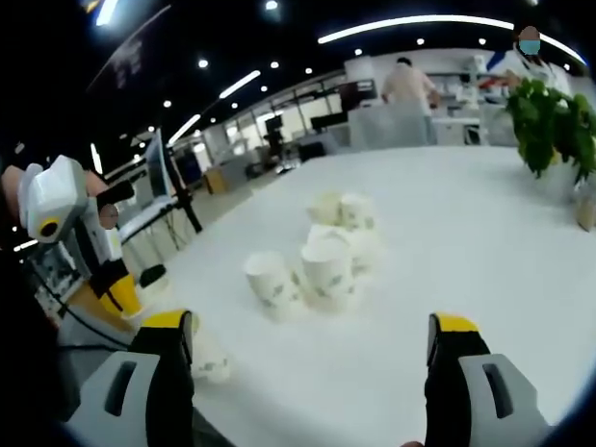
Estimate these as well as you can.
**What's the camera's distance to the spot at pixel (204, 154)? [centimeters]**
529.0cm

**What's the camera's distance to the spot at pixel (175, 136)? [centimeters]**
492.3cm

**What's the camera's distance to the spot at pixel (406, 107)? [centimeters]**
84.8cm

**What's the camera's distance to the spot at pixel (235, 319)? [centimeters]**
27.1cm

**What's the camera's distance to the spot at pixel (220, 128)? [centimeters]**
531.4cm

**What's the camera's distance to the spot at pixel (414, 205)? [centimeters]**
39.7cm

